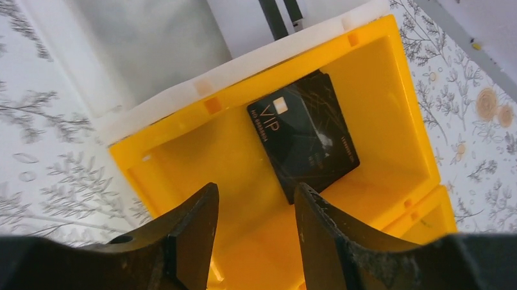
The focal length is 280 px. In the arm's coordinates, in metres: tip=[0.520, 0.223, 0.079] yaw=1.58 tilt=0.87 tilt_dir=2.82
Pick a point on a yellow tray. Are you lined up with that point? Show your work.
Yellow tray: at (380, 73)
Where the gripper would land if lowered straight down: (224, 172)
Gap right in the picture ≈ 0.090 m
Gap up in the picture ≈ 0.067 m
Picture right, in the arm's axes = (cos(yaw), sin(yaw)) = (cos(1.58), sin(1.58)) = (-0.009, 1.000)
Picture up, in the arm's axes = (-sin(yaw), cos(yaw)) = (-1.000, -0.009)
Move = gap right · picture right + gap up · picture up = 0.090 · (-0.009, 1.000) + 0.067 · (-1.000, -0.009) = (-0.068, 0.089) m
Target = tip + move = (0.520, 0.223) + (-0.068, 0.089) = (0.452, 0.312) m
Distance to move = √((-0.068)² + 0.089²) = 0.112 m
Lined up (within 0.02 m)? 0.112 ≥ 0.02, so no
